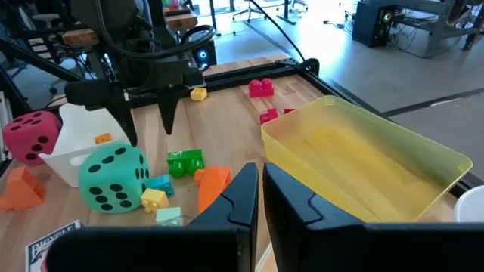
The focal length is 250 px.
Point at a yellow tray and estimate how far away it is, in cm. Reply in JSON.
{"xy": [380, 170], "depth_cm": 41.6}
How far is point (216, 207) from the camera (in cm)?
6.7
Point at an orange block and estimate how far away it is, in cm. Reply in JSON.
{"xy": [24, 195], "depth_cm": 39.1}
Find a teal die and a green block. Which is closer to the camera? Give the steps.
Teal die: pixel (113, 172), depth ≈ 34.6 cm
Green block: pixel (185, 161), depth ≈ 43.1 cm
Comparison: 34.6 < 43.1
Closer to the camera: teal die
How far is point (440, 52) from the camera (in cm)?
289.7
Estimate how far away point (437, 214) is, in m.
0.343
